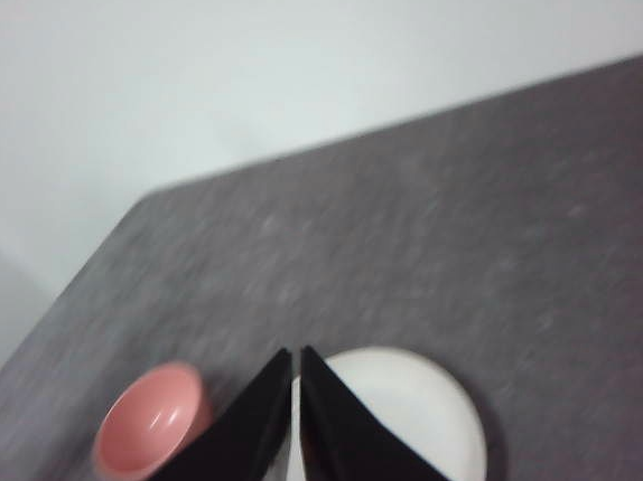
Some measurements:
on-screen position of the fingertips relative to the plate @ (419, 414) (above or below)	Above.
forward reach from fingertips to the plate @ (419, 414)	23 centimetres.
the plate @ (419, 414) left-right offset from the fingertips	Right 10 centimetres.
